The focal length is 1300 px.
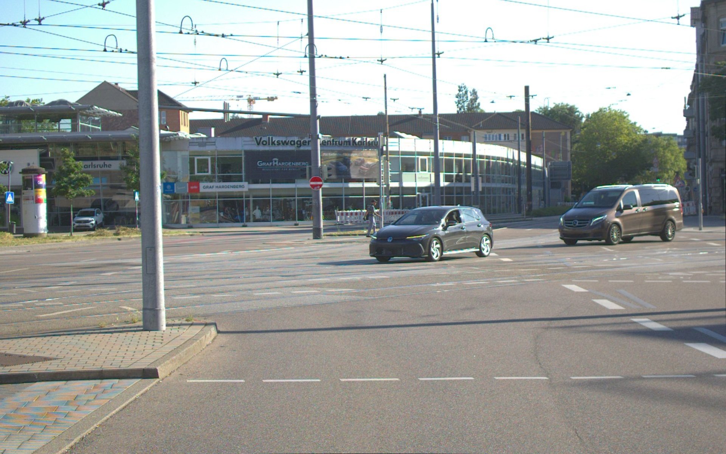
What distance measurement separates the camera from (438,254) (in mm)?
33435

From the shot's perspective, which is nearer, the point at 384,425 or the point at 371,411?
the point at 384,425

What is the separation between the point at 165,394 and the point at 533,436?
132 inches

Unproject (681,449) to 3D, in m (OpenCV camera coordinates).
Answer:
(2.10, 1.47, 8.45)

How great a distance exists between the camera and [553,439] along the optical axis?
872 centimetres

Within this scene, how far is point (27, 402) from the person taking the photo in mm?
10212

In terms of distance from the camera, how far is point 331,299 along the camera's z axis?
828 inches

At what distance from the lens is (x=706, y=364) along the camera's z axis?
43.1 ft

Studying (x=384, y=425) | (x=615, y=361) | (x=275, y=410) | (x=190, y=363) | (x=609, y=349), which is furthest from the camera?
(x=609, y=349)

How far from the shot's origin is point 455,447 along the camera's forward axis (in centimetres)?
842

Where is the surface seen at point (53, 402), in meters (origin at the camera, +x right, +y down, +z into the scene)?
(-2.41, 1.41, 10.20)

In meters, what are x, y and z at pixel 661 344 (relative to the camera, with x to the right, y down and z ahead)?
(3.48, 1.40, 14.96)

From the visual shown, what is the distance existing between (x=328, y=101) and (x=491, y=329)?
4031 cm

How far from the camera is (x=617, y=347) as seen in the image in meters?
14.7

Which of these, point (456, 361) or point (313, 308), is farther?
point (313, 308)

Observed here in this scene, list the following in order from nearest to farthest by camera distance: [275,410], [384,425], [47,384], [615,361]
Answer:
[384,425] < [275,410] < [47,384] < [615,361]

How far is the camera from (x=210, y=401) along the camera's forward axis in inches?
408

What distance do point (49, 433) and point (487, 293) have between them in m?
13.8

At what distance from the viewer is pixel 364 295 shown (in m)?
21.8

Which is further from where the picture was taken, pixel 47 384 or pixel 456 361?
pixel 456 361

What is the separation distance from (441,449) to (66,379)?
165 inches

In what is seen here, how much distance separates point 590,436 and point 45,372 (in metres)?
5.00

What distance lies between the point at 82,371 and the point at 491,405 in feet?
12.1
